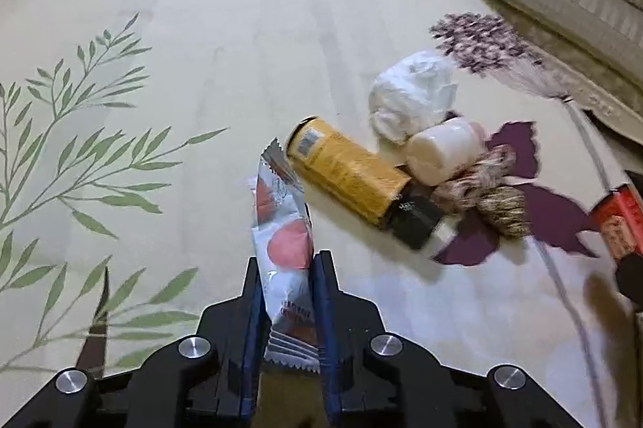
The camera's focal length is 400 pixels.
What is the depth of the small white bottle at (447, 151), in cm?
17.8
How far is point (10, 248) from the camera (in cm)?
13.9
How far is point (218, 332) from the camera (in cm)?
8.4
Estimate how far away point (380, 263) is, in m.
0.153
